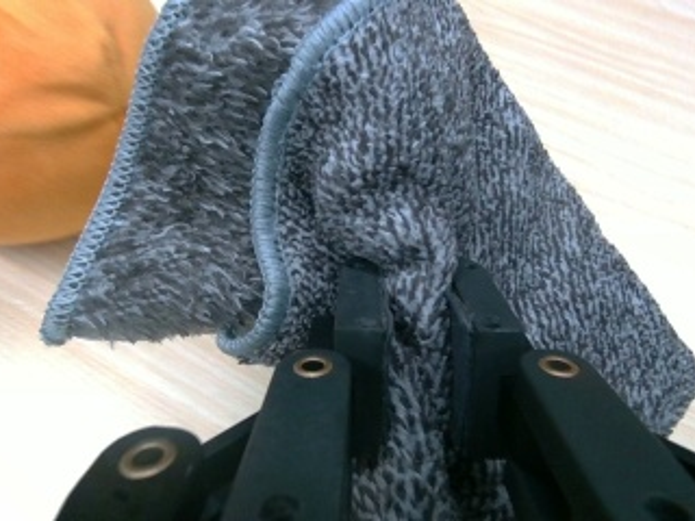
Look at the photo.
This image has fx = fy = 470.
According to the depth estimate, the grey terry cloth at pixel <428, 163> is 9 centimetres from the camera.
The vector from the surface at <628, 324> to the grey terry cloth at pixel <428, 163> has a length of 6 centimetres.
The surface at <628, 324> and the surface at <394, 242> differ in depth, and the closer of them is the surface at <394, 242>.
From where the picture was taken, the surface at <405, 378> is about 8 centimetres away.
